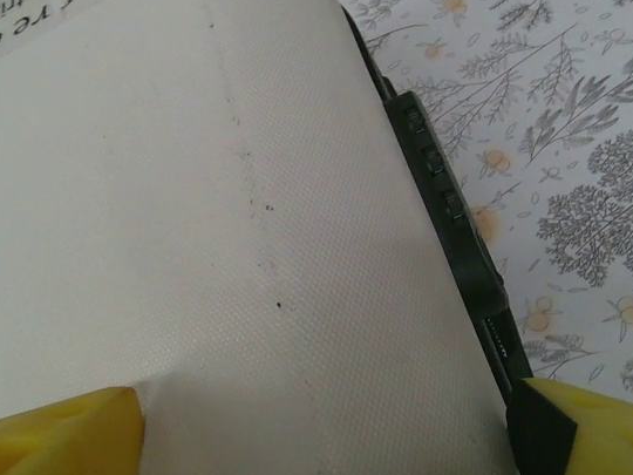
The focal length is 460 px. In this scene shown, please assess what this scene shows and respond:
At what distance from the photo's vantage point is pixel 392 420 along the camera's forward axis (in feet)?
0.286

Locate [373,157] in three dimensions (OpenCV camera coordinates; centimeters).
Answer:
(1.3, -1.9, 10.8)

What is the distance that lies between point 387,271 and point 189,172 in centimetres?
5.3

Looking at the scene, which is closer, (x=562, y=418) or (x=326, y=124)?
(x=562, y=418)

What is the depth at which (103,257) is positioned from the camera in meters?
0.111

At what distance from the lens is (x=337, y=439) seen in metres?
0.086

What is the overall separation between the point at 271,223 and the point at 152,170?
0.036 metres

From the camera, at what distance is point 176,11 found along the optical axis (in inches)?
4.94

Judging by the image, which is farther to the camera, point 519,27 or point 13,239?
point 519,27

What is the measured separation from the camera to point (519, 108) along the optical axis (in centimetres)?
29.9

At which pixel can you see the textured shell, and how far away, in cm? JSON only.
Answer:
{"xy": [231, 250], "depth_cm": 10.1}

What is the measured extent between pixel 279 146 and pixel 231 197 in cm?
1.6

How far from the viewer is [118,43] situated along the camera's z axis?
13.0 cm

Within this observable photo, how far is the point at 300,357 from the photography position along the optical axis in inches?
3.58

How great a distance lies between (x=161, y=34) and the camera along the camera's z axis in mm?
125

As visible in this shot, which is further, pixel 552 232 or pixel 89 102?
pixel 552 232

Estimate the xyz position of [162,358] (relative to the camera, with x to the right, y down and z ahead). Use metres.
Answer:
(-0.034, 0.027, 0.100)

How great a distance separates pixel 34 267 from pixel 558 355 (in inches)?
10.14
